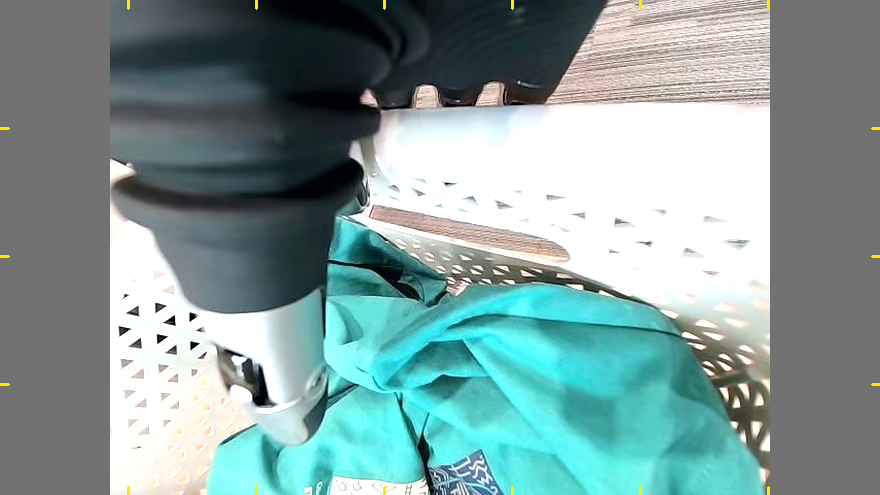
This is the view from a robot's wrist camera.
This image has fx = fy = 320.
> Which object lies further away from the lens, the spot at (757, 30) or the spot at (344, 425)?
spot at (757, 30)
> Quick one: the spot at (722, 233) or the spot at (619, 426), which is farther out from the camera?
spot at (619, 426)
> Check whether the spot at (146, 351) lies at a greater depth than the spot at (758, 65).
nope
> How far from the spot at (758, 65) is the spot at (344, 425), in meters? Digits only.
0.886
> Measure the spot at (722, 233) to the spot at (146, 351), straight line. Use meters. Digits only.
0.255
